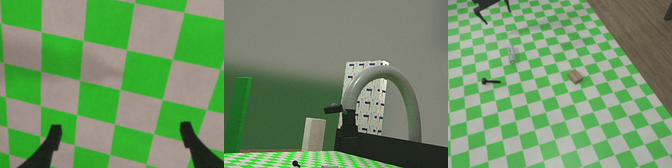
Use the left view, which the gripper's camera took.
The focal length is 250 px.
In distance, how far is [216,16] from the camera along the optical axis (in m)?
0.18

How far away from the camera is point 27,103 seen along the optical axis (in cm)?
25.1

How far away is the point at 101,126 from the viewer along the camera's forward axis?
24.2 cm

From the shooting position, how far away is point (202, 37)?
0.18m

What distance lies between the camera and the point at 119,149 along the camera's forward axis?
24.8 centimetres
